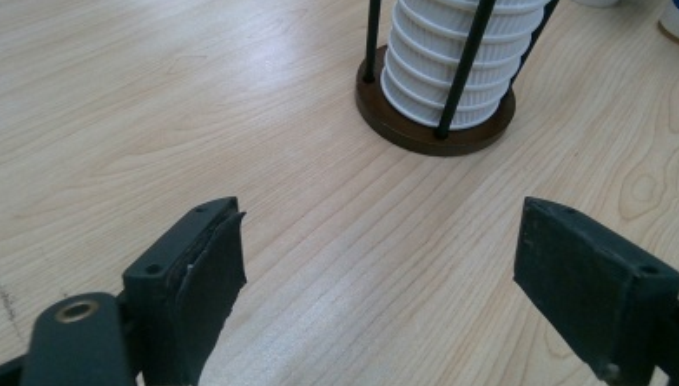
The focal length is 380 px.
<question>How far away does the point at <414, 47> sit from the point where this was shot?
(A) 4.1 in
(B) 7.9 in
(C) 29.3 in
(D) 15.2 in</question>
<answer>B</answer>
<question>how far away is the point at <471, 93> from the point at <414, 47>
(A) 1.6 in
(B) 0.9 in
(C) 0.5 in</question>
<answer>A</answer>
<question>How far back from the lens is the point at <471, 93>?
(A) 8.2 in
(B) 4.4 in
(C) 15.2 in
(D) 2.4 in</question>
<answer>A</answer>
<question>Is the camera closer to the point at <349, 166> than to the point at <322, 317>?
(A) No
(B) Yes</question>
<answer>A</answer>
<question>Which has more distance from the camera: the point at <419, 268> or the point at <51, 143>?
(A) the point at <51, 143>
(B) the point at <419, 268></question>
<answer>A</answer>
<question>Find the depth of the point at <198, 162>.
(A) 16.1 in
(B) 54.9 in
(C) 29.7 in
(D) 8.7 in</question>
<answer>D</answer>
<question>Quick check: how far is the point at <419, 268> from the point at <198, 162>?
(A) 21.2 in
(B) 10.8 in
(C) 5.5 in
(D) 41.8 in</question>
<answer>C</answer>
